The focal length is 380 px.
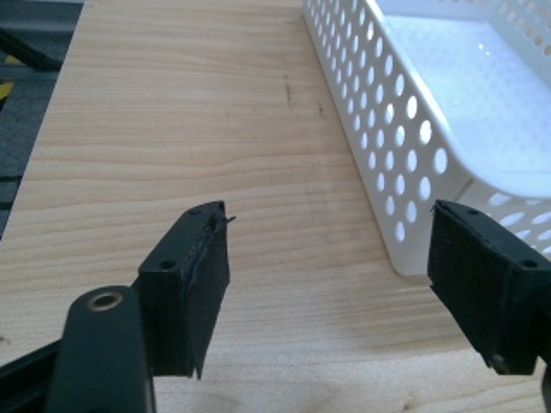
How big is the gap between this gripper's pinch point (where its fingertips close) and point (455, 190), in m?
0.04

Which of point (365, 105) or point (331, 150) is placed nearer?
point (365, 105)

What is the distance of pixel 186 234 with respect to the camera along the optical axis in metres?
0.08

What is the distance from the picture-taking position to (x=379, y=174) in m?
0.19

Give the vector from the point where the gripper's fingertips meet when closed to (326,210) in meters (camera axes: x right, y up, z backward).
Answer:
(0.013, 0.005, -0.089)

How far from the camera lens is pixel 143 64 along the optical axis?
0.26m

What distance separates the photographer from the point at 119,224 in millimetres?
184

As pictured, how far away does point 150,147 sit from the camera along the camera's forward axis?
0.711 ft

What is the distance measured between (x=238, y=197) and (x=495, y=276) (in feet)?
0.48

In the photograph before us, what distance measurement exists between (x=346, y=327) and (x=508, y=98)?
0.24m

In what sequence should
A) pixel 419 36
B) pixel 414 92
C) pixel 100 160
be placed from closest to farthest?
1. pixel 414 92
2. pixel 100 160
3. pixel 419 36

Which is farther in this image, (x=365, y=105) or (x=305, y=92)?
(x=305, y=92)

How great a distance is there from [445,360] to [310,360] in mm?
59

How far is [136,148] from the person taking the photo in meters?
0.21

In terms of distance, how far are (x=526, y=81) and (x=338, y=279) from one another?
261 mm

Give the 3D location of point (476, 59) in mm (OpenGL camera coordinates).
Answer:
(175, 128, -317)

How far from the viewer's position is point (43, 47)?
1250 mm

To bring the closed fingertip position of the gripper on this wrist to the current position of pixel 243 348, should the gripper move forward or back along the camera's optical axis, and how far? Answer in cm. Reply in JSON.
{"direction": "forward", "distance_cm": 4.1}

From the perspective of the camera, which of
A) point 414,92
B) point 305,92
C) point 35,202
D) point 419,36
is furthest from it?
point 419,36

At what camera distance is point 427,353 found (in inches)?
6.29

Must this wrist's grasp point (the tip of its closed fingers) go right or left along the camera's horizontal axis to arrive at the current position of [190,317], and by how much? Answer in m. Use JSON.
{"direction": "left", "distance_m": 0.031}

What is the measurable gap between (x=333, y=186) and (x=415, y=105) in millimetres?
73

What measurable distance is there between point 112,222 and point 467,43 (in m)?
0.33

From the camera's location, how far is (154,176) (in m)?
0.20

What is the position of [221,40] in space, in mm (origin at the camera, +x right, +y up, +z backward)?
(-42, 130, -294)

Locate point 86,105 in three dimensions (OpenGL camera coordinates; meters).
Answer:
(-0.115, 0.062, -0.233)

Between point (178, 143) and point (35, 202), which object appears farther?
point (178, 143)
